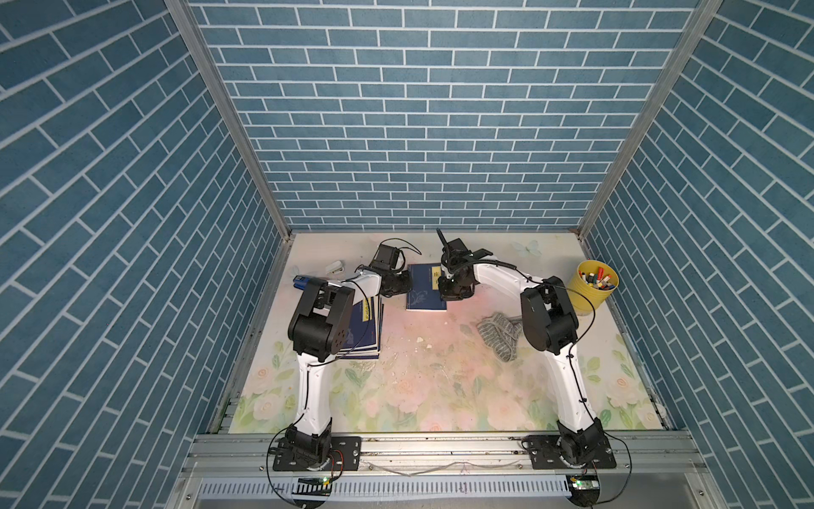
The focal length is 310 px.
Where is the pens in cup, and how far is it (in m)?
(597, 281), 0.959 m
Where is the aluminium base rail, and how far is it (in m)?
(232, 457), 0.764 m
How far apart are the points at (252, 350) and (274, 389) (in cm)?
15.8
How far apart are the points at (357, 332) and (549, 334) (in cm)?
53.6
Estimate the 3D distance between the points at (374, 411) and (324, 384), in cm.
25.7
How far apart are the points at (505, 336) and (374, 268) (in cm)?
43.2
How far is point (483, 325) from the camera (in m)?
0.960
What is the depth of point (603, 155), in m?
1.024
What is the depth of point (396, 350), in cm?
92.0
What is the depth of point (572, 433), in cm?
65.8
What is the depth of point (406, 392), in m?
0.850
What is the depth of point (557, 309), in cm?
63.9
